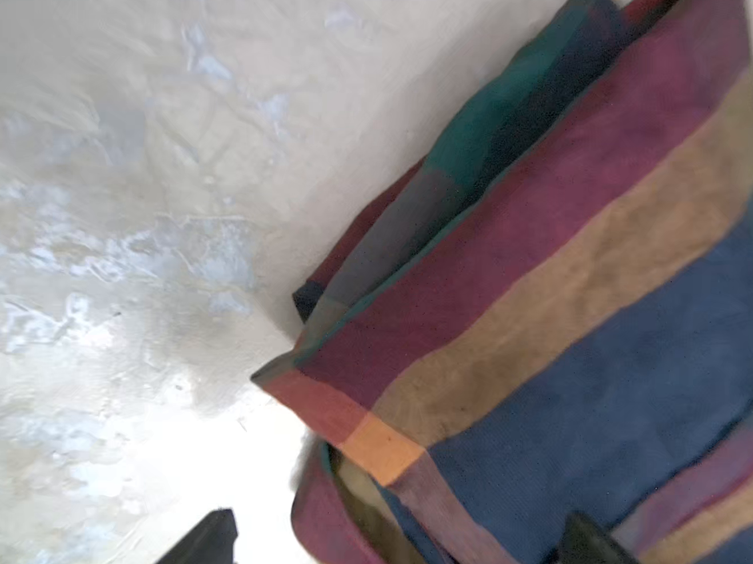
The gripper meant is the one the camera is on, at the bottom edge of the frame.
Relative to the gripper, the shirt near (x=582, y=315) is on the right.
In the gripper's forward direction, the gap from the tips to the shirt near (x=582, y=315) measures 6 cm.
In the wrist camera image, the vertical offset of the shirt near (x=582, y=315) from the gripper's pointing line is 3 cm up.
